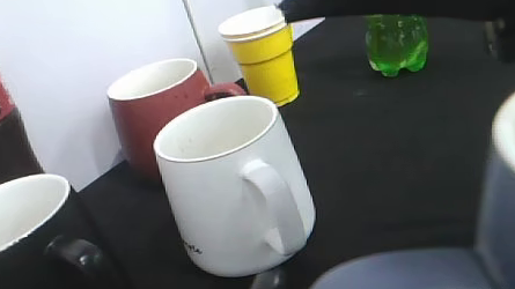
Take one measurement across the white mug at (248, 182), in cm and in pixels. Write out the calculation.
Real size ≈ 8.5 cm
Endpoints: (171, 208), (300, 165)
Size in pixels = √((300 − 171)² + (208 − 165)²) = 136 px
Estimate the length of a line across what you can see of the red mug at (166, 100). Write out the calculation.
Real size ≈ 9.1 cm
Endpoints: (122, 145), (198, 69)
Size in pixels = √((198 − 122)² + (145 − 69)²) = 107 px
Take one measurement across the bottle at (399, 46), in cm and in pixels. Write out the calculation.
Real size ≈ 5.8 cm
Endpoints: (367, 46), (427, 46)
Size in pixels = 427 − 367 = 60 px
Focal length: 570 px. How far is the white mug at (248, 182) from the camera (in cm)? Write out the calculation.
Distance from the camera = focal length × real size / size in pixels = 570 × 8.5 / 136 = 35.6 cm
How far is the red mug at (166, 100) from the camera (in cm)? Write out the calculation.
Distance from the camera = focal length × real size / size in pixels = 570 × 9.1 / 107 = 48.5 cm
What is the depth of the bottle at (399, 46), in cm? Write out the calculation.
Distance from the camera = focal length × real size / size in pixels = 570 × 5.8 / 60 = 55.1 cm
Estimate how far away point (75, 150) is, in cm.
51.3
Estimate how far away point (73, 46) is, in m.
0.505
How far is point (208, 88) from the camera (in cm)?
47.9
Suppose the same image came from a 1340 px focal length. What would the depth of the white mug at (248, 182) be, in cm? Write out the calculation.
Distance from the camera = focal length × real size / size in pixels = 1340 × 8.5 / 136 = 83.8 cm
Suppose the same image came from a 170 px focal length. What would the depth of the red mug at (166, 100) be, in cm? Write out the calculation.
Distance from the camera = focal length × real size / size in pixels = 170 × 9.1 / 107 = 14.5 cm
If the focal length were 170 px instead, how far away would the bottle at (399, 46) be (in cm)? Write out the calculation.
Distance from the camera = focal length × real size / size in pixels = 170 × 5.8 / 60 = 16.4 cm
